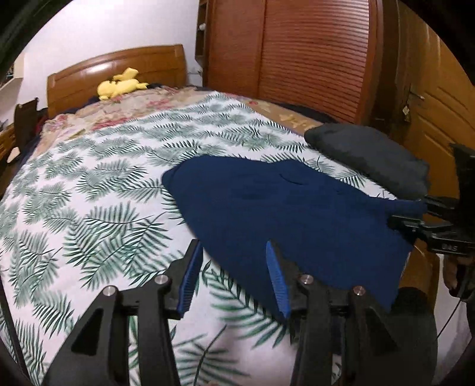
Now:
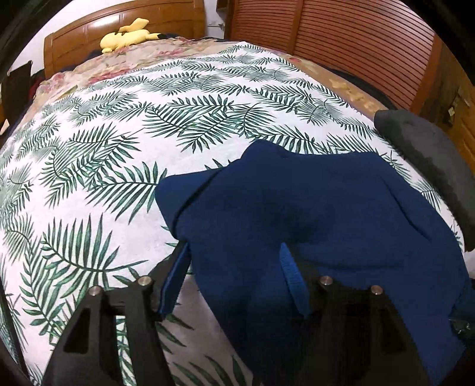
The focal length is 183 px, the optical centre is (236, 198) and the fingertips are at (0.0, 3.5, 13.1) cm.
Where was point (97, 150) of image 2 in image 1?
[119, 174]
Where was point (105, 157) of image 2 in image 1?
[126, 177]
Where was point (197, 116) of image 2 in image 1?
[179, 154]
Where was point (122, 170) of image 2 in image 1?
[138, 182]
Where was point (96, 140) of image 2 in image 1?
[117, 168]
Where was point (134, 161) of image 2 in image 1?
[145, 177]
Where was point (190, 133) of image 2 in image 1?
[176, 164]
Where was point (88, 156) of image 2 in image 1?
[114, 177]
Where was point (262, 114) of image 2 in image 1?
[218, 149]
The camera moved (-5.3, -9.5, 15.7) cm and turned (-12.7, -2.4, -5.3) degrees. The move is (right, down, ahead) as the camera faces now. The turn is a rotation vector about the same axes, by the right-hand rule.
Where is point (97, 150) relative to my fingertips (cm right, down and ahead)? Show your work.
Match in image 1: (119, 174)
Lens distortion: too large to triangulate
Estimated depth ≈ 20.3 cm
Right of the camera ≈ -20.2 cm
Down from the camera ≈ -7.0 cm
Offset = (right, down, depth) - fingertips = (-20.2, -7.0, 20.3) - (0.0, 3.5, 13.1) = (-20.2, -10.5, 7.2) cm
Between the fingers? no
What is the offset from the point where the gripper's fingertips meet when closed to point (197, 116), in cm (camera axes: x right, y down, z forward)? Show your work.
Match in image 1: (179, 154)
Lens distortion: too large to triangulate
Estimated depth ≈ 25.9 cm
Right of the camera ≈ -6.0 cm
Down from the camera ≈ -12.7 cm
Offset = (right, down, depth) - fingertips = (-6.0, -12.7, 25.9) - (0.0, 3.5, 13.1) = (-6.0, -16.2, 12.8) cm
Between the fingers? no
